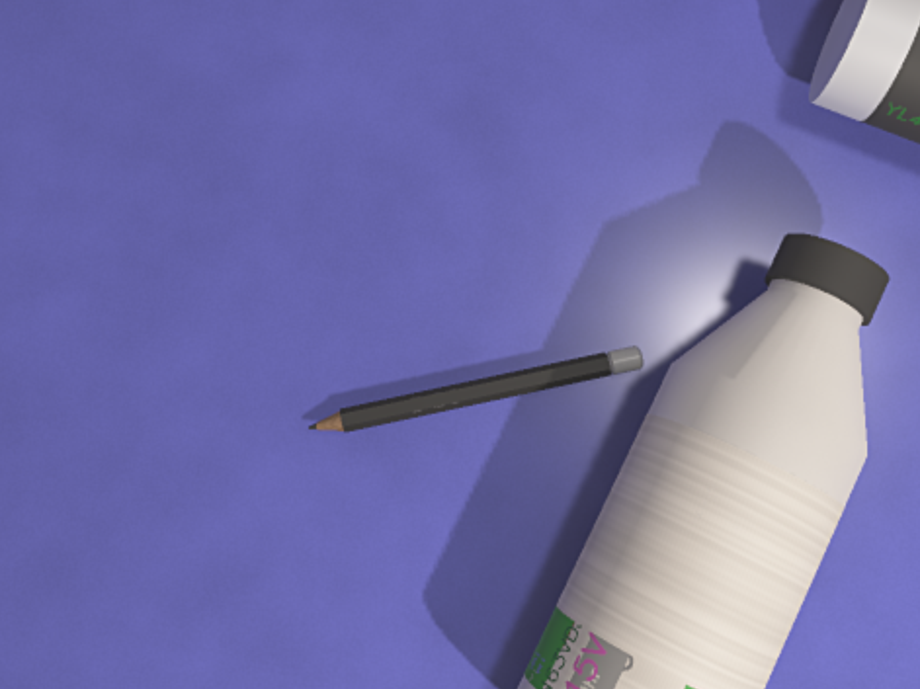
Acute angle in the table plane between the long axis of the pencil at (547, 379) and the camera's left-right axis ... 12 deg
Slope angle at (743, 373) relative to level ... 40 deg
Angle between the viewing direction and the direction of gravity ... 5 deg
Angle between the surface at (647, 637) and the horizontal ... 18 deg
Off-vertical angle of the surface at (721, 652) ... 71 deg
